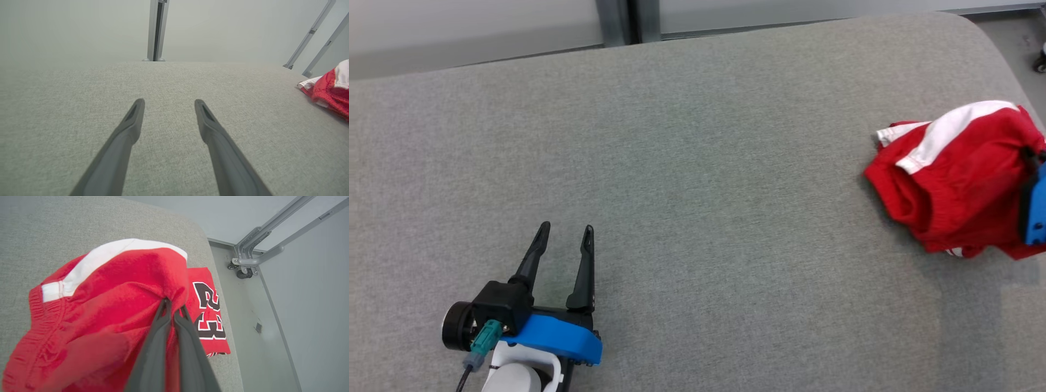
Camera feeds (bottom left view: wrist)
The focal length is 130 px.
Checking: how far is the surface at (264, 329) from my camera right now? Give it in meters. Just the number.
0.750
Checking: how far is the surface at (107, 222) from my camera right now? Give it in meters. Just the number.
0.222
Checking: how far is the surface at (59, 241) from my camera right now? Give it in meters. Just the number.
0.179
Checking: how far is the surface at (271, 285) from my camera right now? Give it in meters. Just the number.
0.826
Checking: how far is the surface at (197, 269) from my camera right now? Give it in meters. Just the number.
0.223
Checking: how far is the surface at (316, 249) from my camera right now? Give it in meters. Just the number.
0.619
